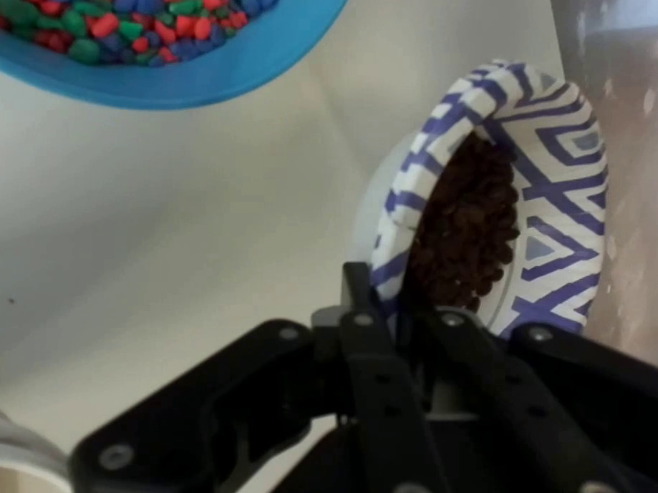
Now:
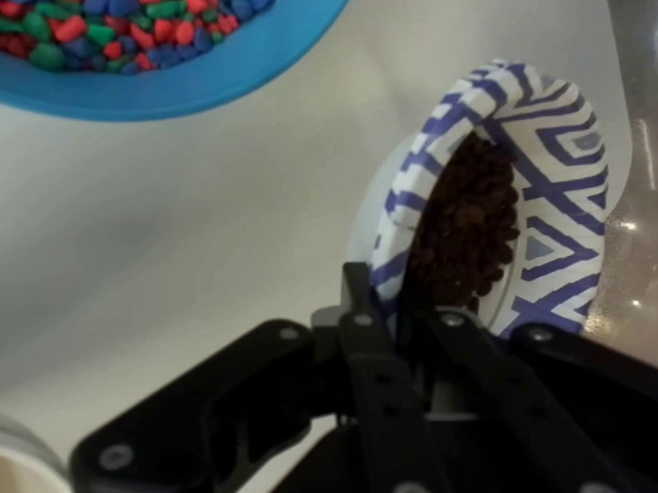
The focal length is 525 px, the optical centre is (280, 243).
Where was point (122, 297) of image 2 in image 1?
[136, 278]
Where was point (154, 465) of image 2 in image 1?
on the gripper
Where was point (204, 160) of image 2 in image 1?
[207, 147]
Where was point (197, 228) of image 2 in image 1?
[202, 211]
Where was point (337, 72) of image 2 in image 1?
[322, 63]
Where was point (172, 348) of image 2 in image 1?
[182, 324]
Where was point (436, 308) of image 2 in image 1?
on the gripper
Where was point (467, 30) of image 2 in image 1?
[432, 23]
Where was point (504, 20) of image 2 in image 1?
[463, 14]
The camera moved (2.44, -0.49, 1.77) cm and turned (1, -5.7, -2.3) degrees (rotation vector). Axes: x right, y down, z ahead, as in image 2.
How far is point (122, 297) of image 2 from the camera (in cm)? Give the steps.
Same point in image 1: (136, 278)
Lens distortion: small
Without the rotation = (136, 278) rotated by (-1, 5.7, 2.3) degrees = (189, 282)
Disparity in x = 189 - 122 = 67 px
Pixels from centre = 189 - 280 = -91 px
Depth = (focal length * move right - pixels from centre * move ahead) / disparity = (525 * 2.44 - (-91) * 1.77) / 67 = (1281 - (-161.07)) / 67 = 1442.07 / 67 = 21.5 cm
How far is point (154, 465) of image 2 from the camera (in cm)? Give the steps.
Same point in image 1: it moves with the camera, so can't triangulate
Depth ≈ 8.3 cm
